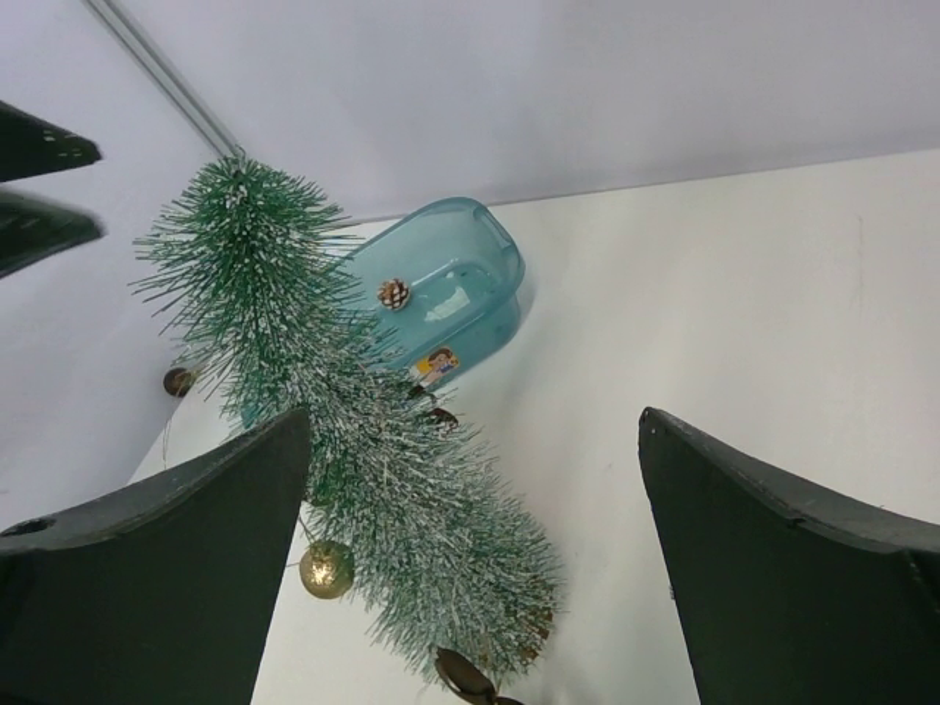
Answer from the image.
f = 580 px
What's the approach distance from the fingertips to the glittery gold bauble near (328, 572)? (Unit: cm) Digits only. 4.4
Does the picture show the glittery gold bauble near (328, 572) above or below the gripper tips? below
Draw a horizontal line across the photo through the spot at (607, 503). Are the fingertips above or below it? above
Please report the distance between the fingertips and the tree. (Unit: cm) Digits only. 21.1
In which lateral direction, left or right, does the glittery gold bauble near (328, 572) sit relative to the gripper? left
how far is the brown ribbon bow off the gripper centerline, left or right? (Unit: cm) 0.8 left
